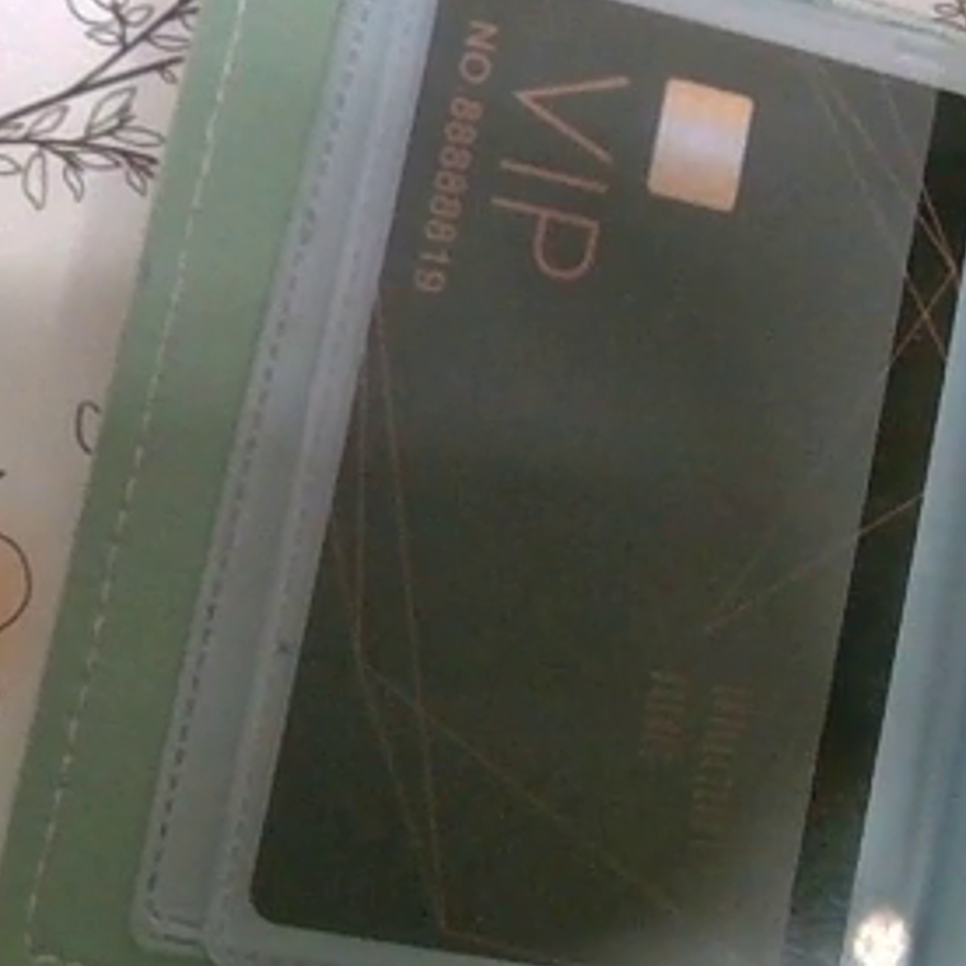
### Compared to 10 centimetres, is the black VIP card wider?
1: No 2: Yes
1

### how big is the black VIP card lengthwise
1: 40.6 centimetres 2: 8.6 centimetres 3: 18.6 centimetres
2

